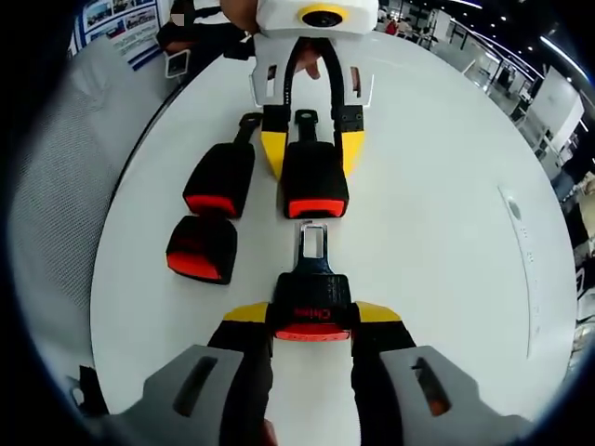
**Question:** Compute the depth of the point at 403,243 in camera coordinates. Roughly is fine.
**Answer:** The point at 403,243 sits about 7 in away.

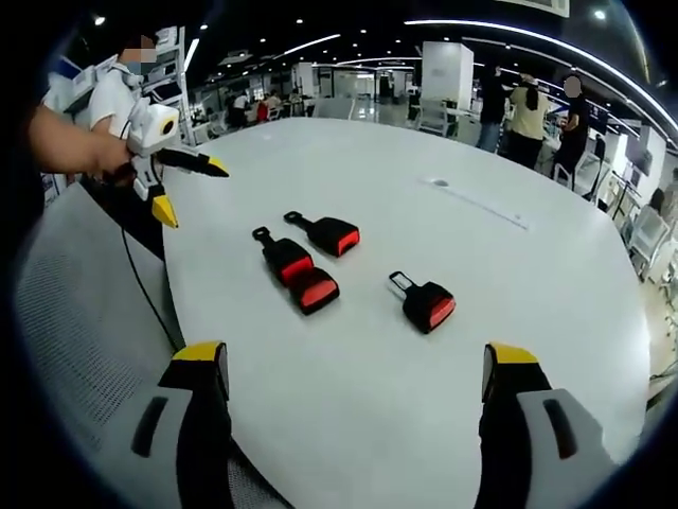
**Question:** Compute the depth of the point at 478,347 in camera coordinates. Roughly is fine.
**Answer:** The point at 478,347 sits about 9 in away.

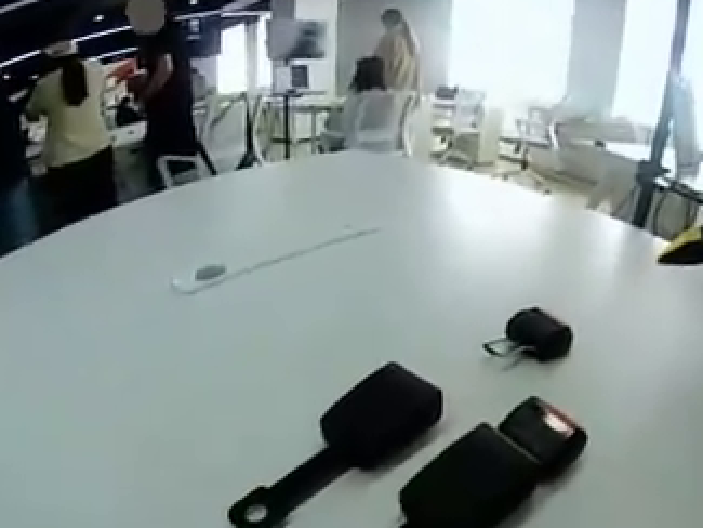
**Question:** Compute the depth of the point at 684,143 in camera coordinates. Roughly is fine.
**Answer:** The point at 684,143 sits about 35 in away.

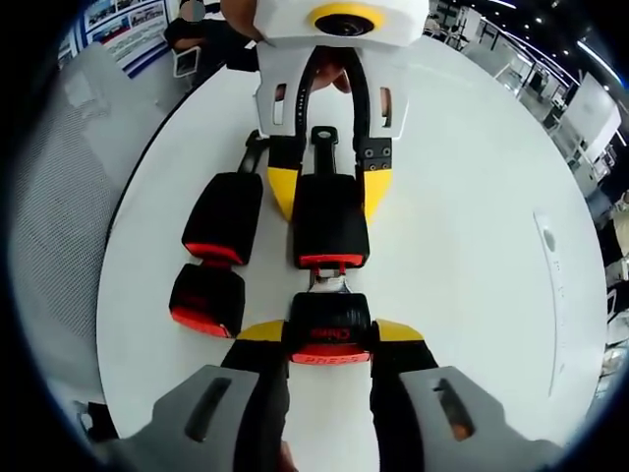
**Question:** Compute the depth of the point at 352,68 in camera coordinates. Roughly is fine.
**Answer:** The point at 352,68 sits about 4 in away.

